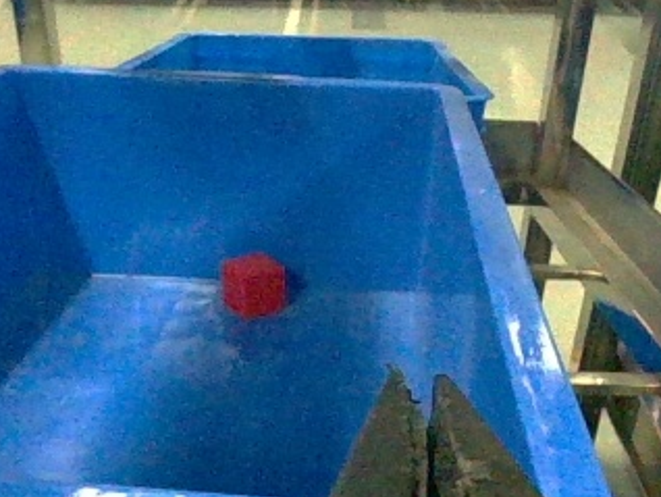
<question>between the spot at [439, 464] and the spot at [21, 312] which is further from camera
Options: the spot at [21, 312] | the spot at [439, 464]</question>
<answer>the spot at [21, 312]</answer>
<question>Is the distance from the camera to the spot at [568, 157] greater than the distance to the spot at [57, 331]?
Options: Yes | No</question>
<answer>Yes</answer>
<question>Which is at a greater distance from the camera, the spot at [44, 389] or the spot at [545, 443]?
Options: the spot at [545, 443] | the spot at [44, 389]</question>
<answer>the spot at [44, 389]</answer>
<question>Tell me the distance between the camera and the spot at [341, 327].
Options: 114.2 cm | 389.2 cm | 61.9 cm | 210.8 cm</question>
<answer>61.9 cm</answer>
